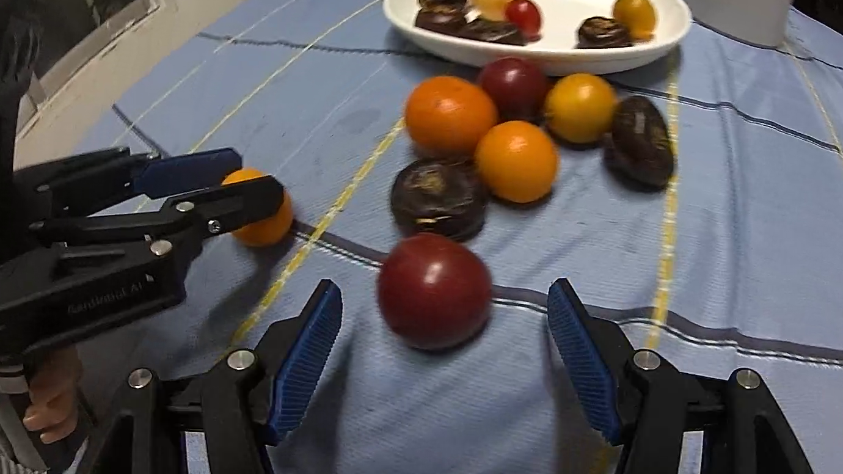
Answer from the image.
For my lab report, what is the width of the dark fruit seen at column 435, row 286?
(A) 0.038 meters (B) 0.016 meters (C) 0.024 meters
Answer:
A
